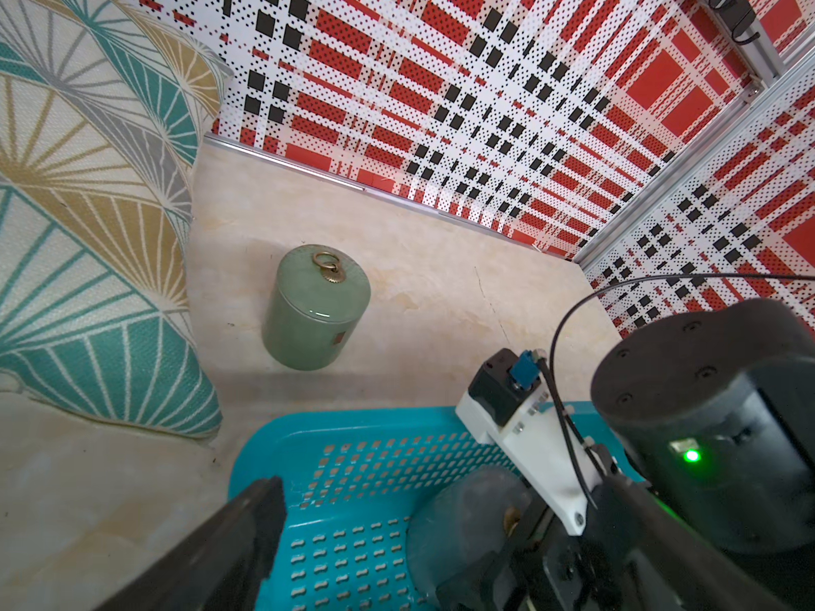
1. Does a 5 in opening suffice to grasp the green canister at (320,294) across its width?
yes
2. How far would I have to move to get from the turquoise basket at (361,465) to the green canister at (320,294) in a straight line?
0.130 m
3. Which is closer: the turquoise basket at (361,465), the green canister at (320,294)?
the turquoise basket
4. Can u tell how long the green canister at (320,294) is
0.111 m
